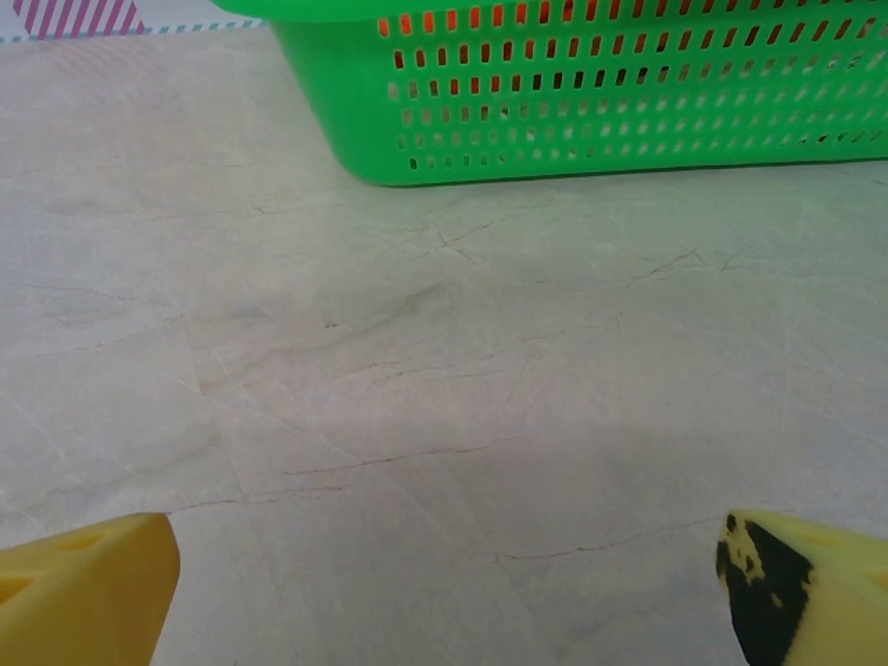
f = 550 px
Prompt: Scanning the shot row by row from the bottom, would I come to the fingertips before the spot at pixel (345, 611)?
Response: no

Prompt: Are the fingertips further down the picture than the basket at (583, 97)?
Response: yes

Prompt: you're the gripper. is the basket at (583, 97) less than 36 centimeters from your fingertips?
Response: yes

